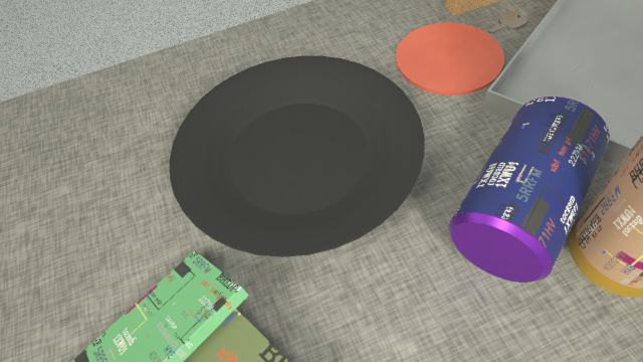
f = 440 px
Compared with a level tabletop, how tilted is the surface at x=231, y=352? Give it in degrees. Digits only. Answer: 0
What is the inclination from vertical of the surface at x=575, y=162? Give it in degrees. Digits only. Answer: 59
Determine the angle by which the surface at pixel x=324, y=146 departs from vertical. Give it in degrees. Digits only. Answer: 90
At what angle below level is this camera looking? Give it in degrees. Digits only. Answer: 55
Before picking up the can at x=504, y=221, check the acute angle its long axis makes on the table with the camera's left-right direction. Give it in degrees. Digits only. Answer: 55
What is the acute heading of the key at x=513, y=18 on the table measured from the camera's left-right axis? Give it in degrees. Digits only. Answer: 31
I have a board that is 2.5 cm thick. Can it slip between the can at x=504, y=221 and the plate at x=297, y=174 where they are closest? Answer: yes
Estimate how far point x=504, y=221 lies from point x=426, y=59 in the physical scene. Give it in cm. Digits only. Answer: 22.6
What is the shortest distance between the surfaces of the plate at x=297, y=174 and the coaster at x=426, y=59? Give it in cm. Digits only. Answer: 3.3
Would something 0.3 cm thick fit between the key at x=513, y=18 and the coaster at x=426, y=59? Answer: yes
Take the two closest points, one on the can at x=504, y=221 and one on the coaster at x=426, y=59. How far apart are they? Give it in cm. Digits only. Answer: 6.7
